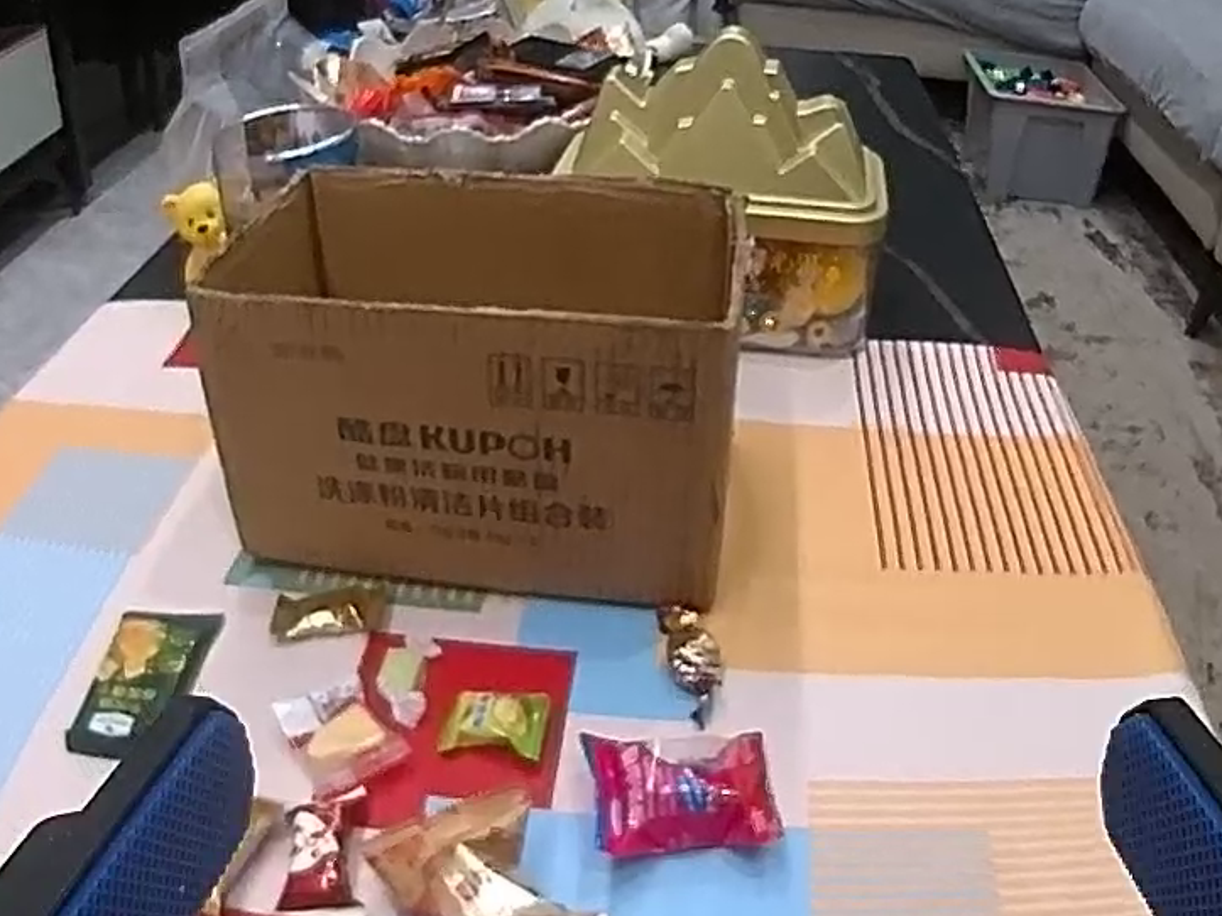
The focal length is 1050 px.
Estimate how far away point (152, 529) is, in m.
0.496
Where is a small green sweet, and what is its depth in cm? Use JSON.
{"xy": [492, 725], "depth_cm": 39.3}
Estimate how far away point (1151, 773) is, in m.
0.096
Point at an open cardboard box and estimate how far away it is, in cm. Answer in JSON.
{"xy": [475, 457], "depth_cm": 42.4}
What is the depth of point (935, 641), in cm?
45.6
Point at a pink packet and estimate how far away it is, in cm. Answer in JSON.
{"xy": [680, 788], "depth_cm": 35.1}
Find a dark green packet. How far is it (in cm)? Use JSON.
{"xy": [136, 680], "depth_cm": 39.9}
